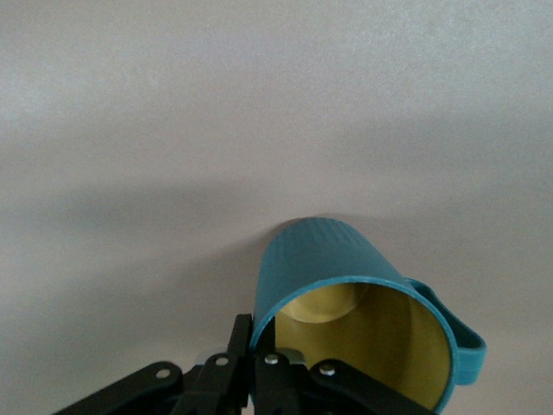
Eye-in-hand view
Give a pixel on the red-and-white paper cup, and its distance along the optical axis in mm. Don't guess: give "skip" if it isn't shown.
skip

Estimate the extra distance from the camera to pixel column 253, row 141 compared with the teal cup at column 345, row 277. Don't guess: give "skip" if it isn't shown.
~82 mm

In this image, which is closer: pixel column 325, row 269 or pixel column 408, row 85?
Pixel column 325, row 269

